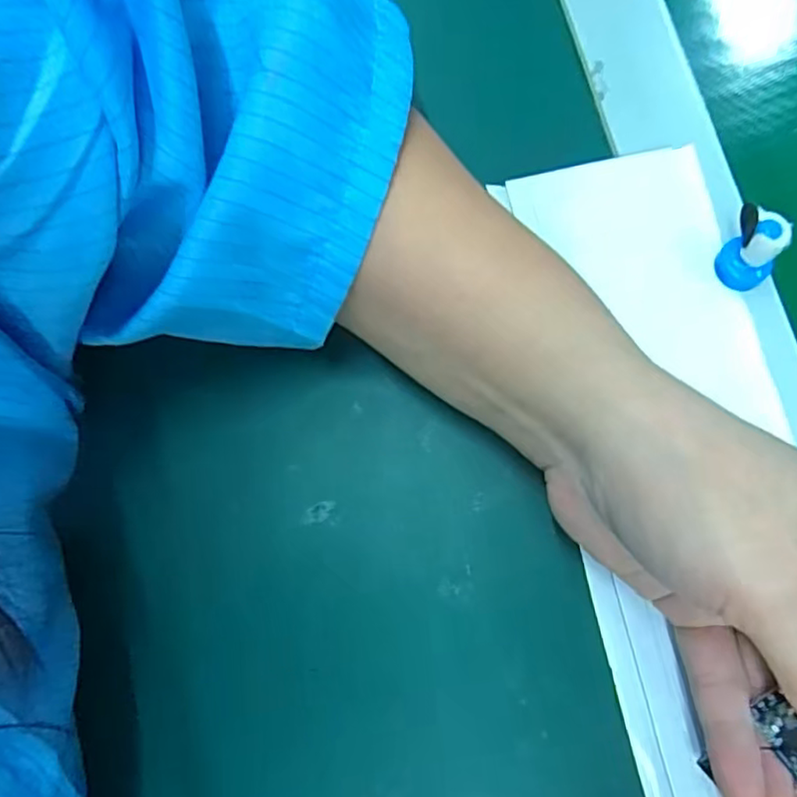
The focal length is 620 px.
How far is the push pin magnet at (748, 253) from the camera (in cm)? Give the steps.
Edge pixels: (773, 212), (731, 290)
Real size: about 3.0 cm
Size in the image = sqrt((773 - 731)^2 + (290 - 212)^2) = 89 px
Depth = focal length * real size / size in the image = 620 * 3.0 / 89 = 20.9 cm
